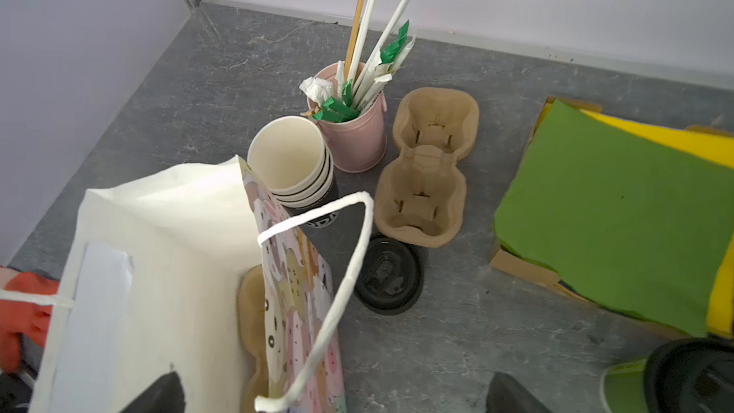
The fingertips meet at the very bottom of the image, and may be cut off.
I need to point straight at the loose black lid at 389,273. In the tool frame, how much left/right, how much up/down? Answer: Right by 7.0 centimeters and down by 16.4 centimeters.
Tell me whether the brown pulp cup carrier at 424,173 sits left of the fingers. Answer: Nope.
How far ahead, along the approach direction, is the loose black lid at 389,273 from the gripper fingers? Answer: Approximately 25.9 centimeters.
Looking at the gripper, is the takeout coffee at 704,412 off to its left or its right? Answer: Right.
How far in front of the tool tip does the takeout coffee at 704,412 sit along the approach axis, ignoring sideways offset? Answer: Approximately 7.9 centimeters.
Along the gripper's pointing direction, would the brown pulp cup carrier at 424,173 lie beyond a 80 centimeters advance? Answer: Nope.
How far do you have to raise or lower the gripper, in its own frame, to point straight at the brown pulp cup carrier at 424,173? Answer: Down by 7.3 centimeters.
